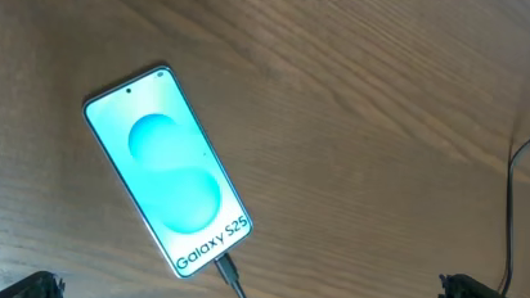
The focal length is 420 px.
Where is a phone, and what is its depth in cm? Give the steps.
Pixel: (140, 118)
Edges: (123, 84), (215, 257)
Span in the image = √((215 - 123)² + (257 - 84)²) = 196 px
Real span ≈ 14.4 cm
Distance = focal length · real span / span in the image = 420 · 14.4 / 196 = 30.9 cm
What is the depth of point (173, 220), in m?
0.304
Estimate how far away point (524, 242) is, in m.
0.517
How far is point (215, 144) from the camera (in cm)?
32.8
